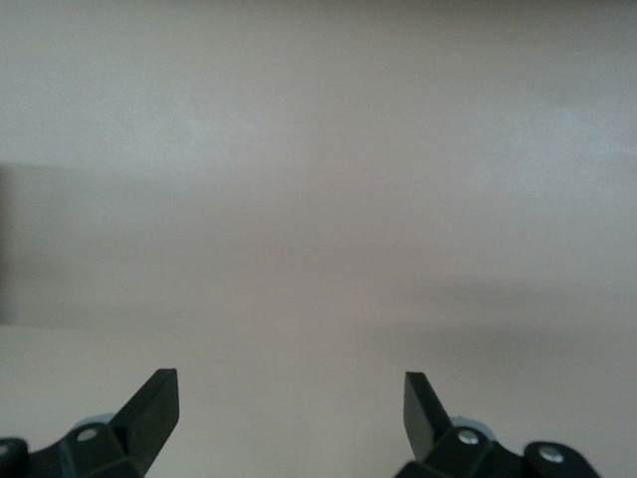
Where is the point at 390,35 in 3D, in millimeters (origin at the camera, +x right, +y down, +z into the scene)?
(99, -292, 544)

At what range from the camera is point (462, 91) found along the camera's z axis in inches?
21.64

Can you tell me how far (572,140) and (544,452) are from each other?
1.919 feet

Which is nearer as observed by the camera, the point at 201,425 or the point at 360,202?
the point at 360,202

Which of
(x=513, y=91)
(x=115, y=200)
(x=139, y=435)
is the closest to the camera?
(x=139, y=435)

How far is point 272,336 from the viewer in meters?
0.60

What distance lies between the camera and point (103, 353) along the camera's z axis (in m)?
0.61

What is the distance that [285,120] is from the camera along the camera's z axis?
0.56m

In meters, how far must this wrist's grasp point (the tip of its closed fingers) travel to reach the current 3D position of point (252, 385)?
0.49

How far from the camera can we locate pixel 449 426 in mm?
115

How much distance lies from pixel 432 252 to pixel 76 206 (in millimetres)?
547

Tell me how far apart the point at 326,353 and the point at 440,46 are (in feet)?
1.58

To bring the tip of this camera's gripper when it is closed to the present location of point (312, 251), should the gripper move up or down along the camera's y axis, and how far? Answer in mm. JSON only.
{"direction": "up", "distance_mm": 43}

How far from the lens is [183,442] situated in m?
0.62

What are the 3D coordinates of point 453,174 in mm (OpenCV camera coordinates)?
(194, -96, 563)

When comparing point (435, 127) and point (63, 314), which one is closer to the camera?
point (435, 127)

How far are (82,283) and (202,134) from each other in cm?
30.1

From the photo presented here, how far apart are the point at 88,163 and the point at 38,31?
19.9cm

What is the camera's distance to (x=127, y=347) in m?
0.61

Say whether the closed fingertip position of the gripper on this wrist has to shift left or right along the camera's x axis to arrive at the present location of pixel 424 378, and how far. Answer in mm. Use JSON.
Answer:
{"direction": "right", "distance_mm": 48}

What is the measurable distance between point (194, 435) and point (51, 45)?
0.64 m

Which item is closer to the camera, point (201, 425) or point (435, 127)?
point (435, 127)

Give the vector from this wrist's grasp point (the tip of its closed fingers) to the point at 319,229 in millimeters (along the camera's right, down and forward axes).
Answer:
(9, -76, 414)

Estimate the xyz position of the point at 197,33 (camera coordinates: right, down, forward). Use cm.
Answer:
(-17.8, -29.9, 55.1)

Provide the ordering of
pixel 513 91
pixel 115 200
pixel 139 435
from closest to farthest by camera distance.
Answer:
pixel 139 435 < pixel 513 91 < pixel 115 200

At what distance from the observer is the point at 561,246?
0.57m

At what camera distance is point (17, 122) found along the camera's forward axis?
0.57m
